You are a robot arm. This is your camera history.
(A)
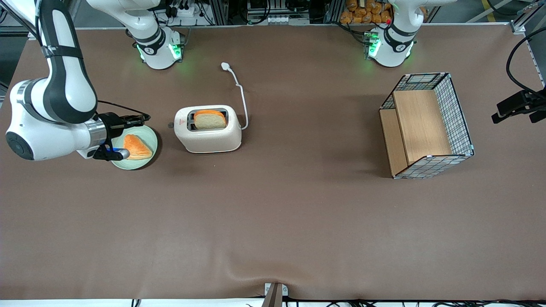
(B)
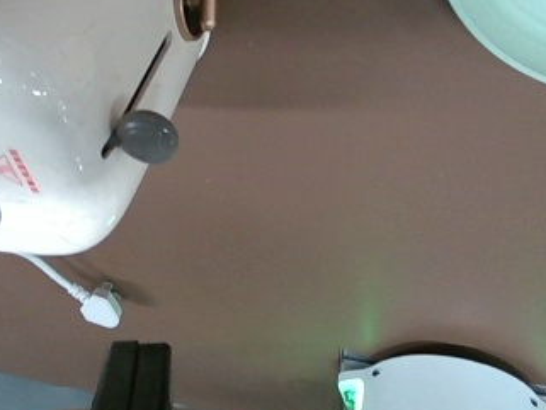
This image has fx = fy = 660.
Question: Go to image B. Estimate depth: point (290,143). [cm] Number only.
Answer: 43.2

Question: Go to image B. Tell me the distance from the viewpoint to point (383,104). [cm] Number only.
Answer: 39.2

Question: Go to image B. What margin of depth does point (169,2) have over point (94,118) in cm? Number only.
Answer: 5.2

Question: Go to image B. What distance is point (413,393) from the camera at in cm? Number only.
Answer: 56.4

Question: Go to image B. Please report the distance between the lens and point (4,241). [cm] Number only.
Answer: 28.3

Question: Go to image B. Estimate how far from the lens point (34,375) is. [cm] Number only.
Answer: 85.3

